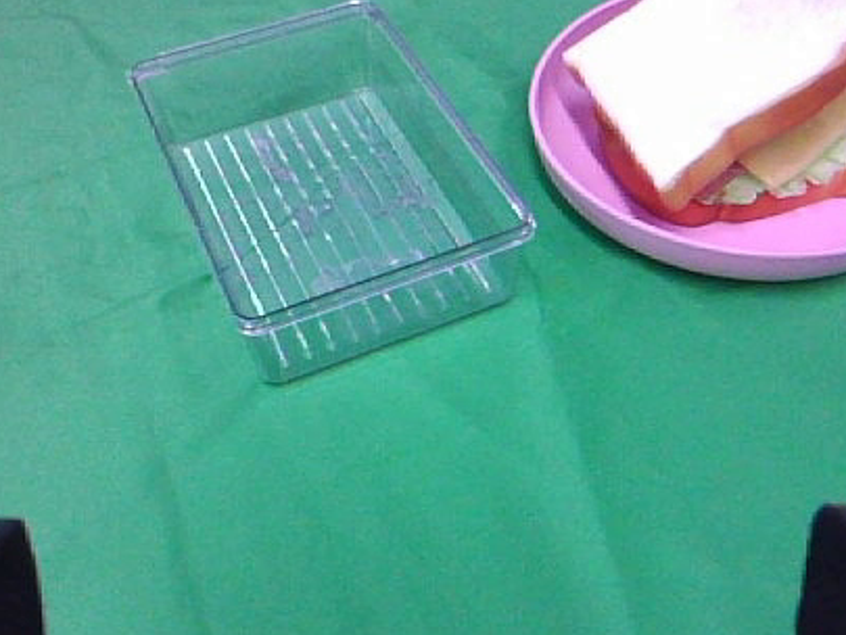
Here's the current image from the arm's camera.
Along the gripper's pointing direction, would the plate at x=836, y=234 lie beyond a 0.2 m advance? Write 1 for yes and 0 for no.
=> 1
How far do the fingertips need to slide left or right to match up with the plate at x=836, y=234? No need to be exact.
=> 20 cm to the right
